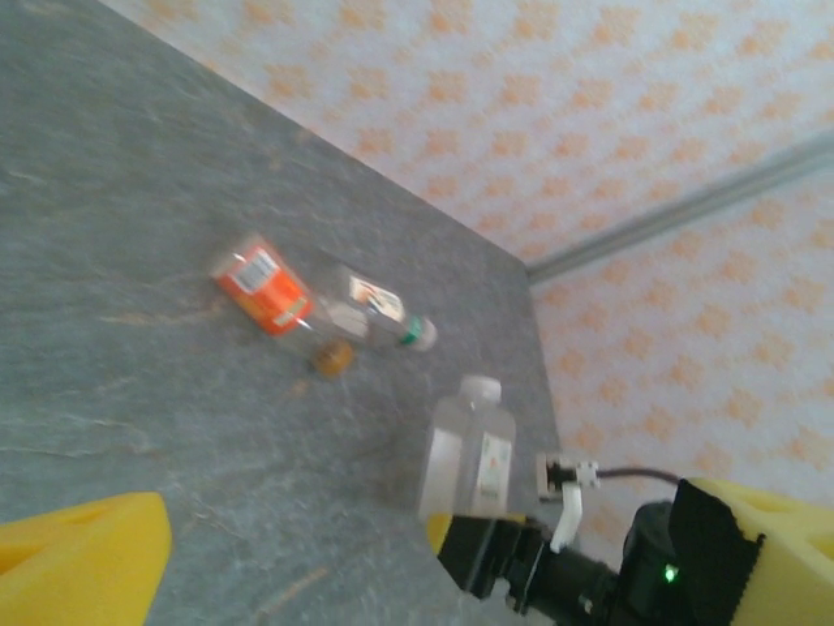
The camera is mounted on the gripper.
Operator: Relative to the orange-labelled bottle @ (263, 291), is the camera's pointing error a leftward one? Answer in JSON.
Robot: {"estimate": "no"}
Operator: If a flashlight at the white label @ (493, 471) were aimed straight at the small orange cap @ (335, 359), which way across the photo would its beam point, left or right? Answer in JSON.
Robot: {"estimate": "left"}
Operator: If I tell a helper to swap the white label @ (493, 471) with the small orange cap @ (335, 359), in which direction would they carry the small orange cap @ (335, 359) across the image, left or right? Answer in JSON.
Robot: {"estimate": "right"}
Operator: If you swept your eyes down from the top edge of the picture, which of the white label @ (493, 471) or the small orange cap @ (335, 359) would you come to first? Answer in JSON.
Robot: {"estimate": "the small orange cap"}
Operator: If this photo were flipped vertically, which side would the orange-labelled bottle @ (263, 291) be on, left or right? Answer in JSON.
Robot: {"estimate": "left"}
